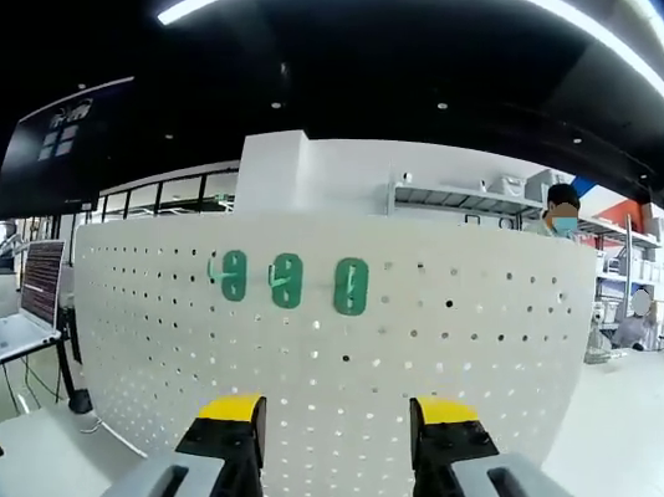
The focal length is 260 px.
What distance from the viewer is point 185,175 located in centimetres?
379.3

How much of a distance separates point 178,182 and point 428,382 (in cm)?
471.7

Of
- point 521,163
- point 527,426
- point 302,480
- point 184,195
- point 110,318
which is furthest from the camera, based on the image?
point 184,195

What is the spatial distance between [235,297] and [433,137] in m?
3.022

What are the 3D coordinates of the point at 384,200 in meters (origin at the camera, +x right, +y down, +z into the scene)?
(0.548, -0.505, 2.690)

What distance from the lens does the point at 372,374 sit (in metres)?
0.193

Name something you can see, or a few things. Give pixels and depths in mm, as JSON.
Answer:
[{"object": "upright white pegboard", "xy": [443, 344], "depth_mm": 185}]

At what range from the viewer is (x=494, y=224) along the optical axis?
2.504m

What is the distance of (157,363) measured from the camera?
0.234 meters

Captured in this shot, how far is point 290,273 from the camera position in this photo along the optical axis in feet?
0.687

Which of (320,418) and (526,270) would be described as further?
(320,418)

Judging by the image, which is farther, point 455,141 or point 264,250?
point 455,141

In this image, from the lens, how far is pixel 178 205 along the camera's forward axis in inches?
150.03

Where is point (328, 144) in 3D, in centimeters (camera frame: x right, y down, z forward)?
(-3.6, -121.6, 291.4)

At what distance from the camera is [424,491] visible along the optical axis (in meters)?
0.048

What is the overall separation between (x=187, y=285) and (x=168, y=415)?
0.178m

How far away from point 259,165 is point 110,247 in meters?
2.743

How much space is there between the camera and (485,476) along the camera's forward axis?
3.7 cm
